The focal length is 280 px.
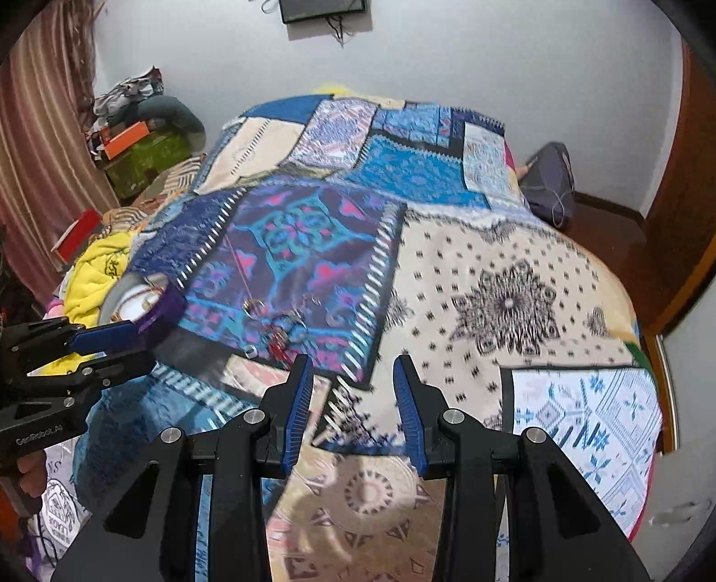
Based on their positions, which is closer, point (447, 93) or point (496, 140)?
point (496, 140)

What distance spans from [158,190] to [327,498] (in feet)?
4.077

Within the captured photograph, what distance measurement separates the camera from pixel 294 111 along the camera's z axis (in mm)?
631

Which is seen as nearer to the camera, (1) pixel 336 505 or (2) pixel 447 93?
(1) pixel 336 505

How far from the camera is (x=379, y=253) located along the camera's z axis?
0.863 feet

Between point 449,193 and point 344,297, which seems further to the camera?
point 449,193

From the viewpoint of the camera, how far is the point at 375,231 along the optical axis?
274 mm

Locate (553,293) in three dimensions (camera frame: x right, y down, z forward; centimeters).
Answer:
(16.9, 0.2, 19.8)

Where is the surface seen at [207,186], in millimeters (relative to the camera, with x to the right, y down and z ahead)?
(-316, -223, 502)

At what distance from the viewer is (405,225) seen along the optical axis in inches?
10.75

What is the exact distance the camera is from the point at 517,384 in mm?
139

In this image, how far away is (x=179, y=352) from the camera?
0.205 metres

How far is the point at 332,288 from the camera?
0.818 ft

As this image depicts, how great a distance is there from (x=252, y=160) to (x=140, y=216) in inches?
21.83

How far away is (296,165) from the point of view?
471 mm

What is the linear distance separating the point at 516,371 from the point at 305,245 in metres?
0.213

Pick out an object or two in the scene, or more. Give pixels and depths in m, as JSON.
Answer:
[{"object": "grey bag", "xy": [549, 176], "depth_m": 1.028}]

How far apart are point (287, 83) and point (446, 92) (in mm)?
811
